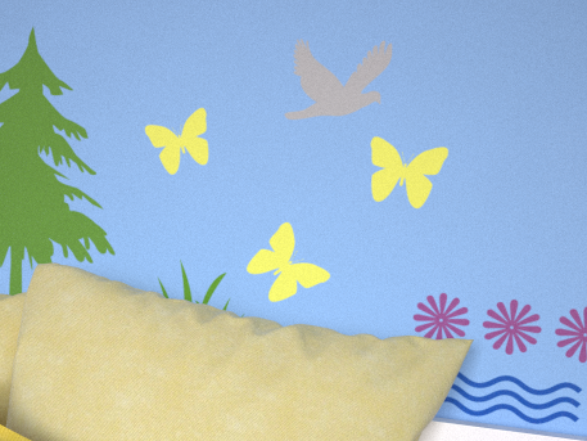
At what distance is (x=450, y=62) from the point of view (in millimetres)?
1620

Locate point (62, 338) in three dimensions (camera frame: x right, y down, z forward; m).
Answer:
(-0.29, 0.15, 1.41)

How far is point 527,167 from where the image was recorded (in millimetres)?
1579

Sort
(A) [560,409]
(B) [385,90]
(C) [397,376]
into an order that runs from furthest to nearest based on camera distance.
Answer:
(B) [385,90] → (A) [560,409] → (C) [397,376]

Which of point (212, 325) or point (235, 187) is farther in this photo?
point (235, 187)

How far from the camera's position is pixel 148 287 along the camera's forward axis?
1.72 meters

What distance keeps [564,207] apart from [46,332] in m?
0.71

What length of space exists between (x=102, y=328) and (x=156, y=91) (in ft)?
1.55

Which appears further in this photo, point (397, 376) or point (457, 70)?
point (457, 70)

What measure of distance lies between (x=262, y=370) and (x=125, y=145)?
537 millimetres

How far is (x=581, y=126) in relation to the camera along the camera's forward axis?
156cm

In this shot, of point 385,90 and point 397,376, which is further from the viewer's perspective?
point 385,90

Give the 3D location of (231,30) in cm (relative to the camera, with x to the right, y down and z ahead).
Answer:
(-9, -28, 172)

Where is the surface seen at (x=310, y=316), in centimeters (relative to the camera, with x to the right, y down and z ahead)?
(2, 14, 165)

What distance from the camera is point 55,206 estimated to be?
1777 mm

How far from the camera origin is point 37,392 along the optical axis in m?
1.37

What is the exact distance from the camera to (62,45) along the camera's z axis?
5.89 ft

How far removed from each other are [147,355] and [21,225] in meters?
0.52

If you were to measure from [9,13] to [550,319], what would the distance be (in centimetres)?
96

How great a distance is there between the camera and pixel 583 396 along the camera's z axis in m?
1.53

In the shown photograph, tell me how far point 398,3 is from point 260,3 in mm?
207

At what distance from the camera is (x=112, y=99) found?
1.76 m

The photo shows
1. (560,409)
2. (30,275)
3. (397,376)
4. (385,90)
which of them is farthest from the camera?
(30,275)
